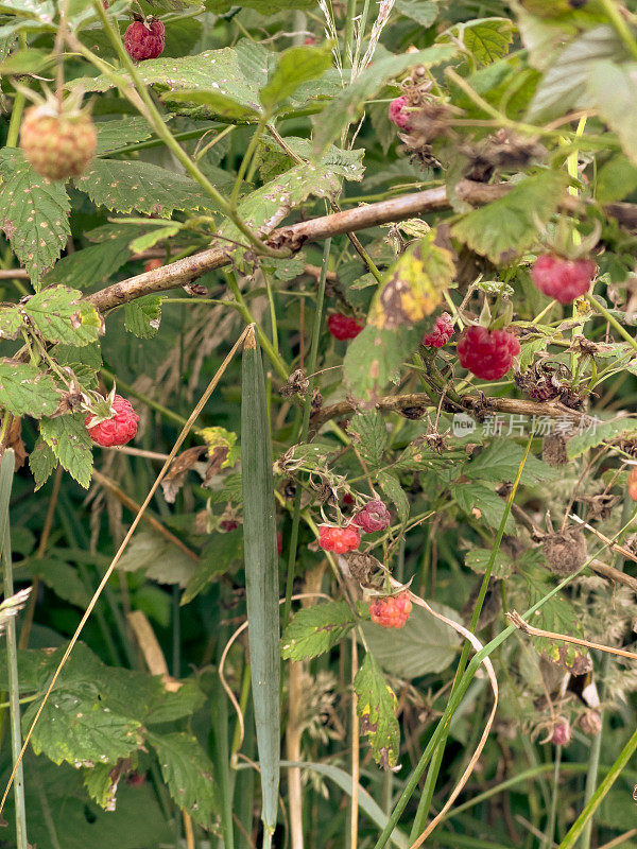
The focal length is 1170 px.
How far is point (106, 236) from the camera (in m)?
0.484
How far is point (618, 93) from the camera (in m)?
0.273
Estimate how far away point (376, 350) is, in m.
0.323
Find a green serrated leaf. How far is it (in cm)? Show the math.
Pixel: (141, 188)
Edges: (78, 178), (212, 202)
Size in the image = √((212 - 78)² + (202 - 178)²) = 136 px
Actual size ≈ 5.0 cm
Distance = focal length × actual size / size in the image = 1170 × 5.0 / 136 = 43.0 cm
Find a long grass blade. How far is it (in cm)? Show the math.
Pixel: (262, 574)
Edges: (250, 332), (271, 842)
Size in the image = √((271 - 250)² + (842 - 332)²) = 510 px
Actual size ≈ 17.3 cm
Distance = focal length × actual size / size in the image = 1170 × 17.3 / 510 = 39.7 cm
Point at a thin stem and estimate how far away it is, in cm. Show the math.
Pixel: (467, 650)
Edges: (413, 837), (531, 436)
Size in the image = √((531 - 413)² + (837 - 436)²) = 418 px
Actual size ≈ 14.8 cm
Distance = focal length × actual size / size in the image = 1170 × 14.8 / 418 = 41.4 cm
